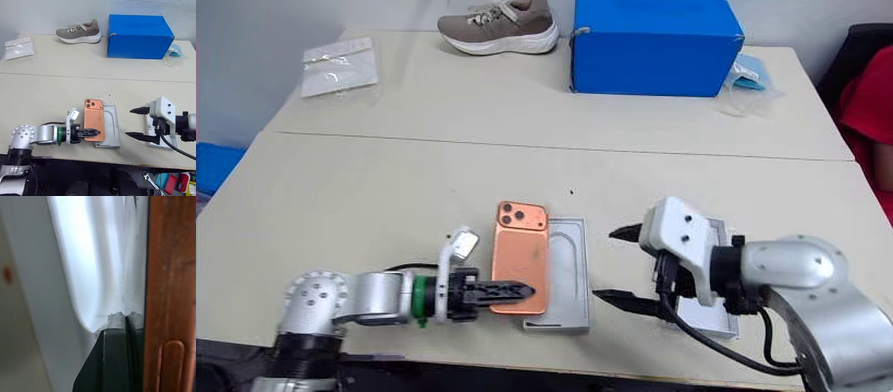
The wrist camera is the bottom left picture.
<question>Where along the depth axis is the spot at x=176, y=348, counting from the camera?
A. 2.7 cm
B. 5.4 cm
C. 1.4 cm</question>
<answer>B</answer>
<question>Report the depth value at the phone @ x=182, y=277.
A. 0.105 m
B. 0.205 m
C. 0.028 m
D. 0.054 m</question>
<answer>D</answer>
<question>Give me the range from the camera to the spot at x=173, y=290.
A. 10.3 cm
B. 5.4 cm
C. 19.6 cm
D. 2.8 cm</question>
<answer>B</answer>
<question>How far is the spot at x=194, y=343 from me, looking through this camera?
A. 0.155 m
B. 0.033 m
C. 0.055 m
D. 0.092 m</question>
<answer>C</answer>
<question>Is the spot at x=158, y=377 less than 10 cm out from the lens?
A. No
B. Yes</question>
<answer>B</answer>
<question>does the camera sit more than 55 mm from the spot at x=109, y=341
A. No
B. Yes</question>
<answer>B</answer>
